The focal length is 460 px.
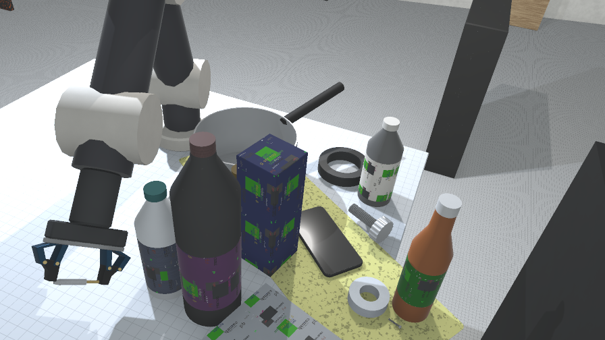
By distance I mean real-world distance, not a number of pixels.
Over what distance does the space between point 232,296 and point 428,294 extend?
0.941 feet

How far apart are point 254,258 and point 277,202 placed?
0.485 ft

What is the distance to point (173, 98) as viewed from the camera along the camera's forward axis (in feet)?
3.13

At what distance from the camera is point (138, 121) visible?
62.4 cm

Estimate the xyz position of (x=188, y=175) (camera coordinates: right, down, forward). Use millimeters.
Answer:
(-134, 6, 542)

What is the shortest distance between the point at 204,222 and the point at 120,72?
0.27m

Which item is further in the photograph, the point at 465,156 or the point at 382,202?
the point at 465,156

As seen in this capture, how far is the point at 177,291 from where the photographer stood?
2.355ft

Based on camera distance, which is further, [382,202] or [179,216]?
[382,202]

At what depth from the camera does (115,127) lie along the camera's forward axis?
624mm

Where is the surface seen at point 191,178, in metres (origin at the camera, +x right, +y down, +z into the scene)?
(-0.130, 0.010, 0.540)

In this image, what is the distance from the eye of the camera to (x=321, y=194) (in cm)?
94.4

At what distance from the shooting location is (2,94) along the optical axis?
88.63 inches

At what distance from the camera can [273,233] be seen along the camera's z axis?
27.82 inches

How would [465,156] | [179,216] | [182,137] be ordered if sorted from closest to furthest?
1. [179,216]
2. [182,137]
3. [465,156]

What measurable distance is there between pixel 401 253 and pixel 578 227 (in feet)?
2.62

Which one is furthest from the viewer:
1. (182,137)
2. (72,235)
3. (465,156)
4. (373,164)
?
(465,156)

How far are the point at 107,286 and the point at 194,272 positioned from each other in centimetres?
20.7

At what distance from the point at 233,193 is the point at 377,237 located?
1.162 feet

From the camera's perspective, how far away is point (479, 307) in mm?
1494

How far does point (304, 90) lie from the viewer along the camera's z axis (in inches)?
99.52

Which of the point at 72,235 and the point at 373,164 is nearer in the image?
the point at 72,235

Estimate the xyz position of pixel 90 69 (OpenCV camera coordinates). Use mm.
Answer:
(-587, -279, 1278)
